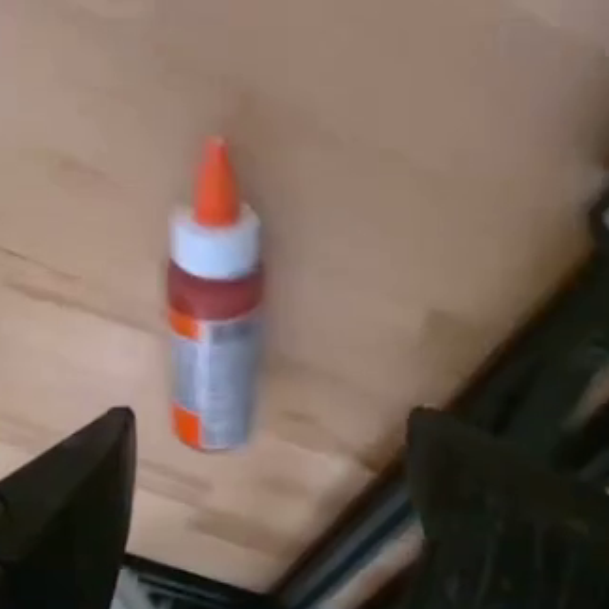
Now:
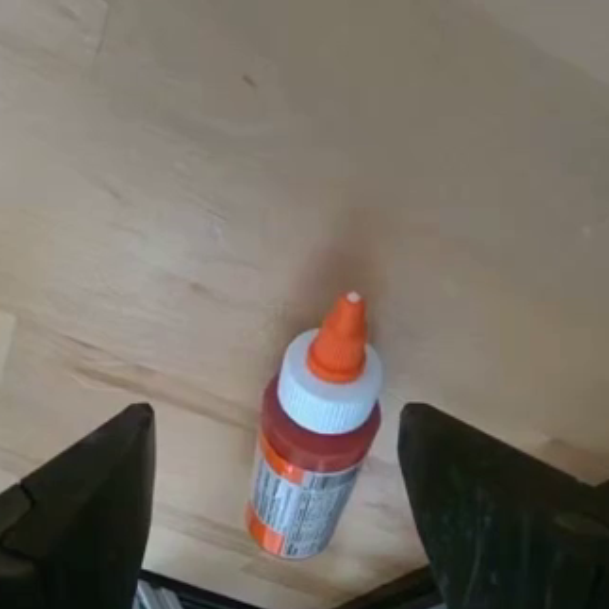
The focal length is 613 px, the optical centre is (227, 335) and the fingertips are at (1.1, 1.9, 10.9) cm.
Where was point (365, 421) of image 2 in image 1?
[253, 272]
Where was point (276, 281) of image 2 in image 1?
[163, 160]
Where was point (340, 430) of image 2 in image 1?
[230, 275]
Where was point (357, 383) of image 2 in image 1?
[238, 226]
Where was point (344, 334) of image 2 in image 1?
[217, 179]
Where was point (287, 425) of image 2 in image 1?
[184, 280]
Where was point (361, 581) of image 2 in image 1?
[305, 525]
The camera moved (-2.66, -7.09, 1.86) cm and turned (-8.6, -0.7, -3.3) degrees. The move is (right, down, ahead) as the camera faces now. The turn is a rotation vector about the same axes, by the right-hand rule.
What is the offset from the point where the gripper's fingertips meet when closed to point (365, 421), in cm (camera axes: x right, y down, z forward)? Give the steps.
In image 1: (253, 272)
Lens distortion: small
With the camera's turn undone = (253, 272) rotated by (8.6, 0.7, 3.3) degrees = (268, 179)
Parallax in y = 179 - 421 = -242 px
Pixels from centre = 179 - 335 = -156 px
Depth = (focal length · move down - pixels from centre · move ahead) / parallax = (613 · (-7.09) - (-156) · 1.86) / (-242) = (-4346.17 - (-290.16)) / (-242) = -4056.01 / (-242) = 16.8 cm
Right of the camera = (x - centre x) · depth / focal length = (365 - 227) · 16.8 / 613 = 3.8 cm
Down from the camera = (y - centre y) · depth / focal length = (421 - 335) · 16.8 / 613 = 2.4 cm
Offset = (right, down, depth) - fingertips = (3.8, 2.4, 16.8) - (1.1, 1.9, 10.9) = (2.7, 0.5, 5.9) cm
Would the fingertips close on that exact spot? no
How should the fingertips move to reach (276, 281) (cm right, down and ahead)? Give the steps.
In image 1: (163, 160)
Lens distortion: small
With the camera's turn undone = (163, 160) rotated by (8.6, 0.7, 3.3) degrees = (181, 52)
Parallax in y = 52 - 281 = -229 px
Pixels from centre = 52 - 335 = -283 px
Depth = (focal length · move down - pixels from centre · move ahead) / parallax = (613 · (-7.09) - (-283) · 1.86) / (-229) = (-4346.17 - (-526.38)) / (-229) = -3819.79 / (-229) = 16.7 cm
Right of the camera = (x - centre x) · depth / focal length = (276 - 227) · 16.7 / 613 = 1.3 cm
Down from the camera = (y - centre y) · depth / focal length = (281 - 335) · 16.7 / 613 = -1.5 cm
Offset = (right, down, depth) - fingertips = (1.3, -1.5, 16.7) - (1.1, 1.9, 10.9) = (0.2, -3.4, 5.8) cm
Would the fingertips close on that exact spot? no
